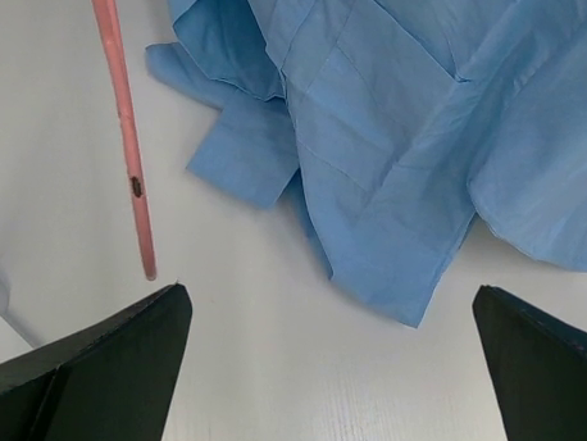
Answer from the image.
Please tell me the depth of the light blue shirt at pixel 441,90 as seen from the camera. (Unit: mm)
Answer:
328 mm.
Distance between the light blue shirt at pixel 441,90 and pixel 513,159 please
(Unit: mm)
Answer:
66 mm.
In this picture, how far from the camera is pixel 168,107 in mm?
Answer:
534 mm.
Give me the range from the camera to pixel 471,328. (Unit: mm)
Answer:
474 mm.
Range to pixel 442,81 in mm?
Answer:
324 mm.
